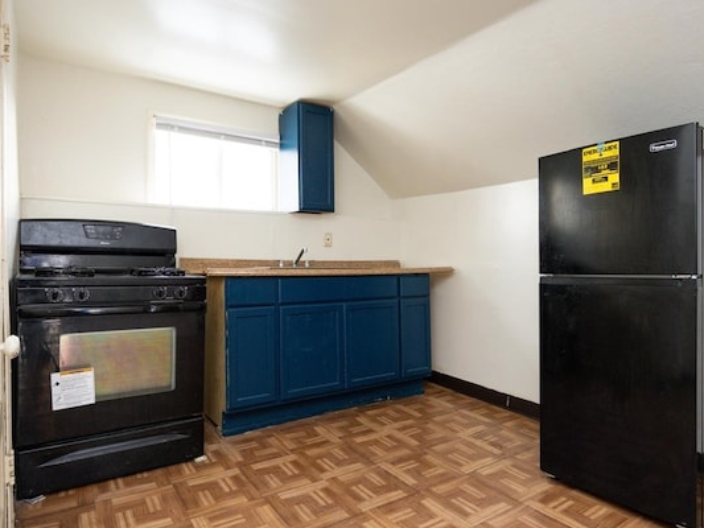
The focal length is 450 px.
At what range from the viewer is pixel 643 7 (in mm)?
1829

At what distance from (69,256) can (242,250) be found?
117cm

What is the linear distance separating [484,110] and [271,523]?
241 centimetres

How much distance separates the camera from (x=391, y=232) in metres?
4.04

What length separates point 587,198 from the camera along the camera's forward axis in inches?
75.9

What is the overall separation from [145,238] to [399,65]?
70.6 inches

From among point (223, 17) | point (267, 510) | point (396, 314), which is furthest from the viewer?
point (396, 314)

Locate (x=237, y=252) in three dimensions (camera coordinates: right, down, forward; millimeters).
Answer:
(-828, -80, 3193)

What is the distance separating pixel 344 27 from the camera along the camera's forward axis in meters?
2.29

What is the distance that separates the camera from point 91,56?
2.57 m

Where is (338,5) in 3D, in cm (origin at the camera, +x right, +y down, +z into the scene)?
(-6, -120, 211)

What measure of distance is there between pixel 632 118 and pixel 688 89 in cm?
26

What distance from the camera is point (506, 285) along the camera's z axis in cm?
310

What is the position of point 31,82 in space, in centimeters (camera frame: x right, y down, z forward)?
(-188, -106, 256)

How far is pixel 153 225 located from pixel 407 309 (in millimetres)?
1803

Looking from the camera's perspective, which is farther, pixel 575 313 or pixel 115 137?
pixel 115 137

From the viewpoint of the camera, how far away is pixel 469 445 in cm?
246

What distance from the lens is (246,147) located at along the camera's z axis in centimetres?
339

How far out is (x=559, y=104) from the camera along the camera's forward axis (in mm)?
2416

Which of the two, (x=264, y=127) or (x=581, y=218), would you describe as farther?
(x=264, y=127)

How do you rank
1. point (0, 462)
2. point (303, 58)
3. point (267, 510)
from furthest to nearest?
point (303, 58) → point (267, 510) → point (0, 462)

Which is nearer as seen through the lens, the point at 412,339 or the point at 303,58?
the point at 303,58

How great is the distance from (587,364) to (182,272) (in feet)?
6.57
